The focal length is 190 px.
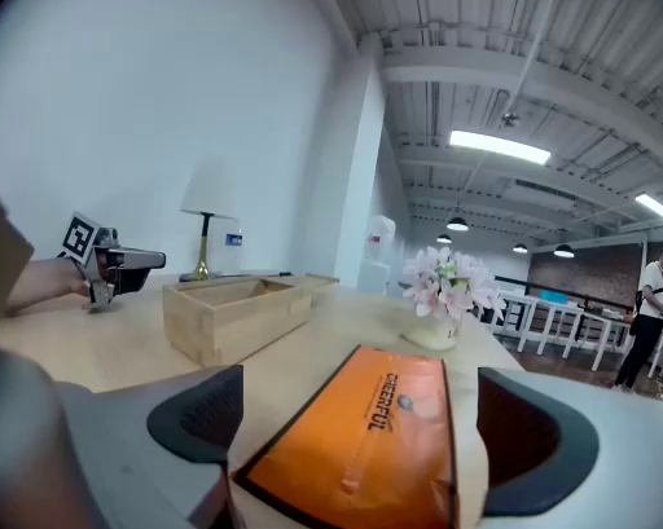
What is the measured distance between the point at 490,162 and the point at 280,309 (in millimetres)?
3384

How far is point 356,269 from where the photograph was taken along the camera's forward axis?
62.06 inches

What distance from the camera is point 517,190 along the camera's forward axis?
2282 mm

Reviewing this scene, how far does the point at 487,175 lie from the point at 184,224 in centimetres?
393.0

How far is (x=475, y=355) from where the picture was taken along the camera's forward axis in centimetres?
28.5

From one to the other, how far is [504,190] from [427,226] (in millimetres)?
1770

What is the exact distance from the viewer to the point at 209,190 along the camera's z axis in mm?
485

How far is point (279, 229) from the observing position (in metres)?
1.066

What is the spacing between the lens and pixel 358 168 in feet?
4.087

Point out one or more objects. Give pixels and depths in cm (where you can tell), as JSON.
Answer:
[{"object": "orange bag", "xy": [374, 446]}, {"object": "open wooden container", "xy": [225, 317], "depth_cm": 19.5}]

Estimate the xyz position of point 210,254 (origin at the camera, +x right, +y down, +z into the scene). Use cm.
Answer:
(-48.5, -4.5, 73.8)

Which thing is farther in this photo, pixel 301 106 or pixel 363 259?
pixel 363 259

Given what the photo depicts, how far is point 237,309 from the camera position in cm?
20.9

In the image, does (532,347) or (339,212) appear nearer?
(339,212)

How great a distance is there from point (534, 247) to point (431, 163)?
3025 mm

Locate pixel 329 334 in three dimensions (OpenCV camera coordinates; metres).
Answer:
(-0.005, 0.126, 0.341)

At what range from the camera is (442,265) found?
0.298 m

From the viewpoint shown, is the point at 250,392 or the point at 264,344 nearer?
the point at 250,392
